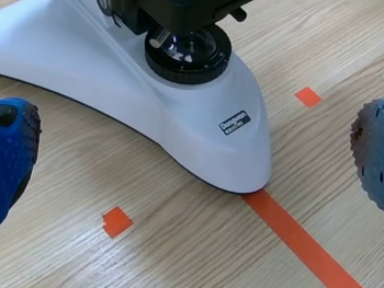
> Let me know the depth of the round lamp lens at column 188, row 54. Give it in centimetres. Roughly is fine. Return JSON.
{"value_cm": 30}
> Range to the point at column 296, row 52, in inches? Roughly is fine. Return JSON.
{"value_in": 18}
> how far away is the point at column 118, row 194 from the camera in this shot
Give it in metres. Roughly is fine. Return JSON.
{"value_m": 0.34}
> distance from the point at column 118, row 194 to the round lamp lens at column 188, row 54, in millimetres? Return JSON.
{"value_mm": 121}
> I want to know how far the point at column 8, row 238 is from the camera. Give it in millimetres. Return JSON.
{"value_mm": 307}
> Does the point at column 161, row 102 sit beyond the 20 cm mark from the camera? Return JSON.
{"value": true}
